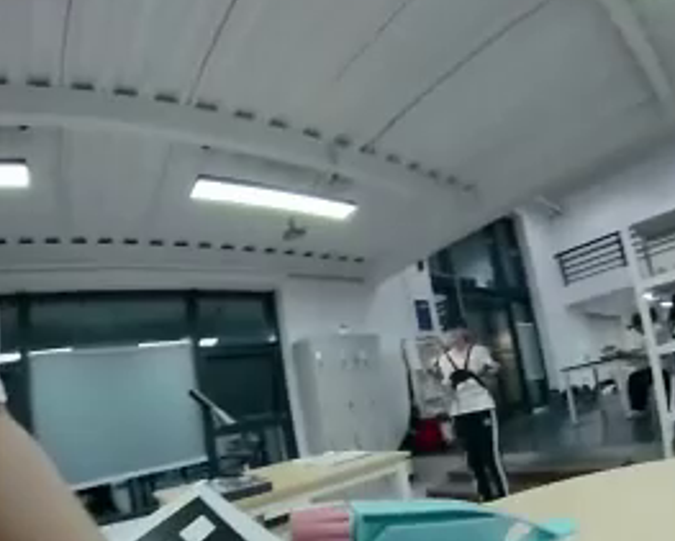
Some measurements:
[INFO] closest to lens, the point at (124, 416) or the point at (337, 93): the point at (337, 93)
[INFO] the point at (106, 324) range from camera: 12.5 feet
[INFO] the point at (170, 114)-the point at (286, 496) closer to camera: the point at (286, 496)
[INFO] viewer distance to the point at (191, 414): 12.7 feet
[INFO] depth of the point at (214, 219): 12.0 feet
